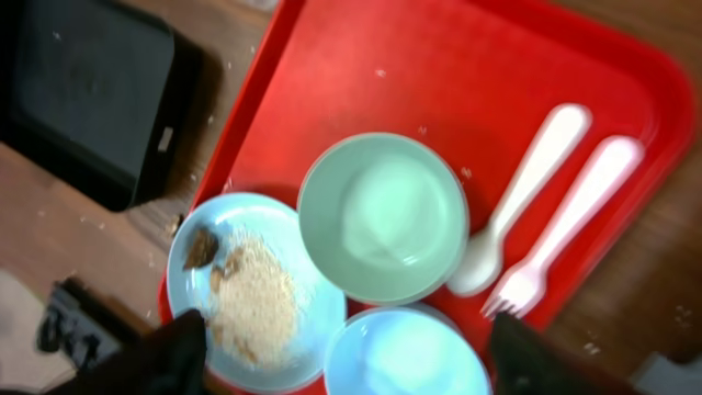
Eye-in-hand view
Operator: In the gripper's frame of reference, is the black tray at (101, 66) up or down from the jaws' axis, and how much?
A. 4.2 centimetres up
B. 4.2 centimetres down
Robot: A. 4.2 centimetres up
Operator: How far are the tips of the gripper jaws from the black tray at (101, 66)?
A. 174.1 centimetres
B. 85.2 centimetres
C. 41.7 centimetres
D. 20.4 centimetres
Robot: C. 41.7 centimetres
